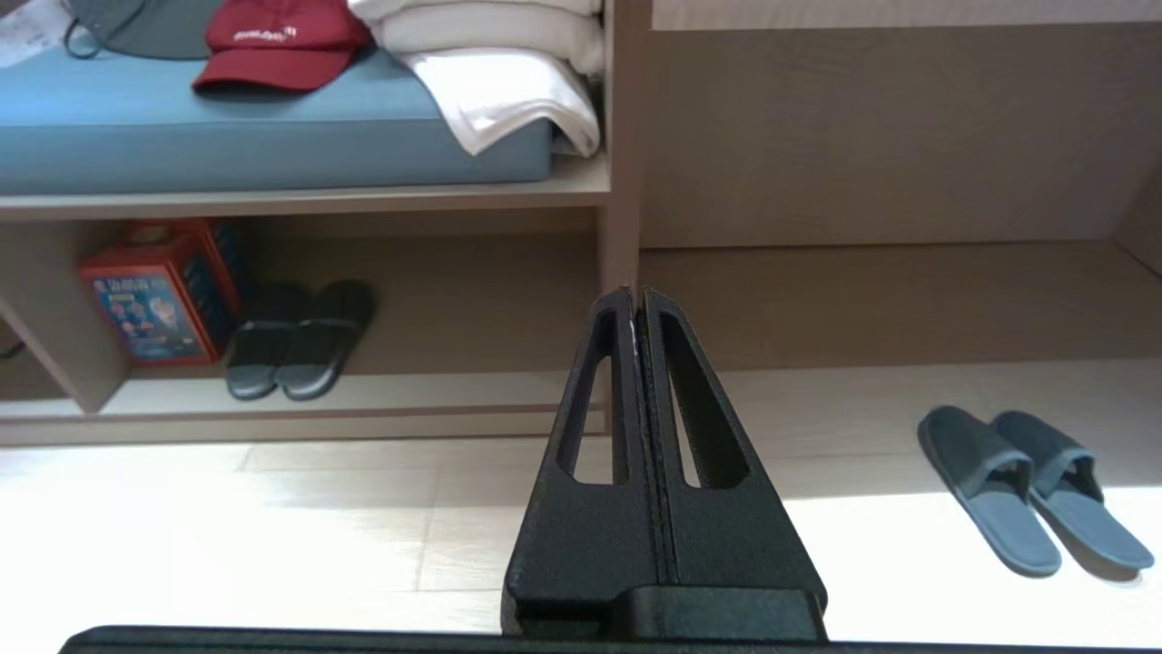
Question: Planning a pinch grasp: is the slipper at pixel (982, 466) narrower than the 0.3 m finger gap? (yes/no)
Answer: yes

